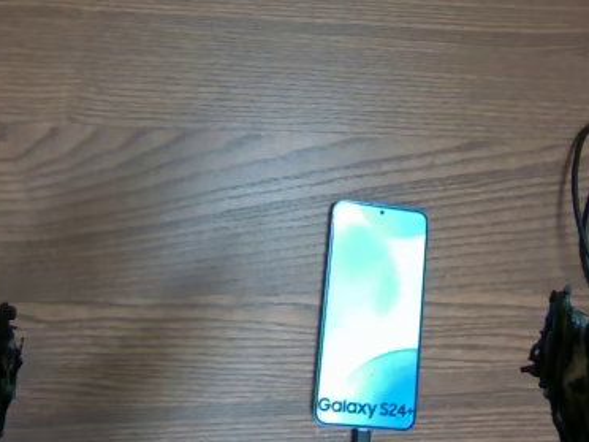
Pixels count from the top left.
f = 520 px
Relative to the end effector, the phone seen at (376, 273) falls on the right.
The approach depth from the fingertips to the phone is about 0.233 m.
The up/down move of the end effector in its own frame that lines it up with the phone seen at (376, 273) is 0.171 m down.
